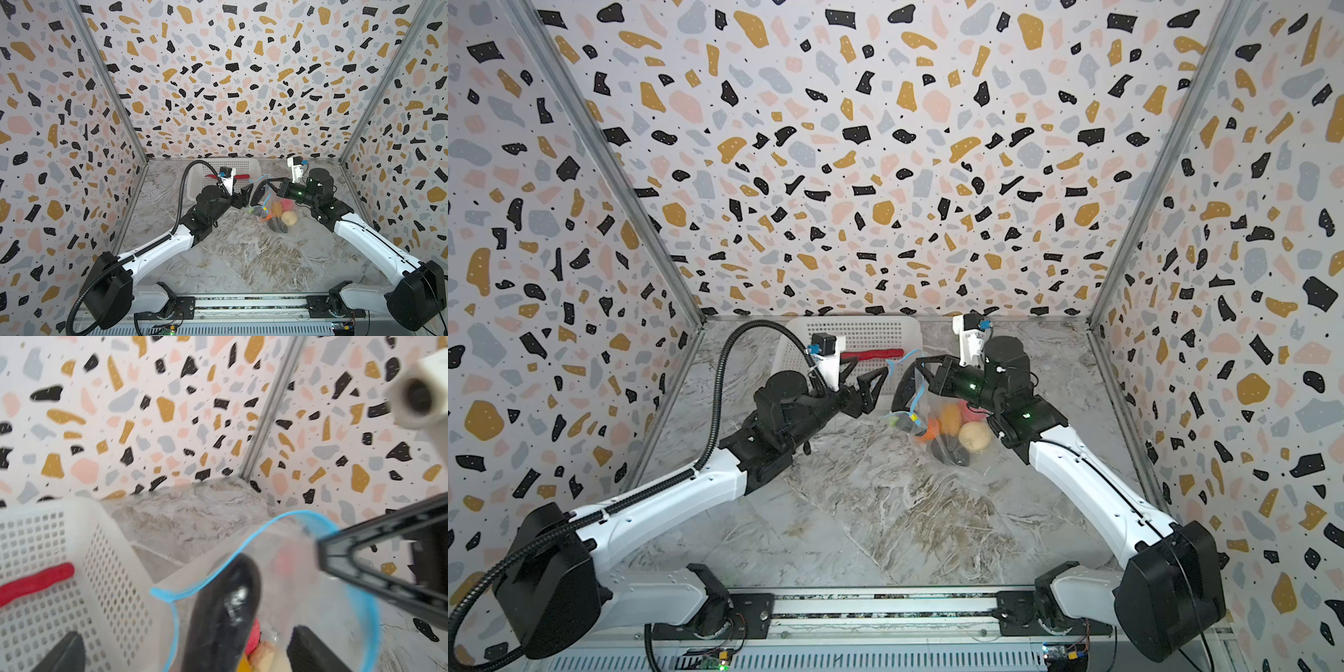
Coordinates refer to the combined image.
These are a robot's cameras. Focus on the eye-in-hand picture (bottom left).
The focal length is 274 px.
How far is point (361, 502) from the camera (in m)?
0.645
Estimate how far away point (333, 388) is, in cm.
65.4
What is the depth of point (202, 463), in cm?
74.9
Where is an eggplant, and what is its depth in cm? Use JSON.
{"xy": [216, 626], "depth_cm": 18.5}
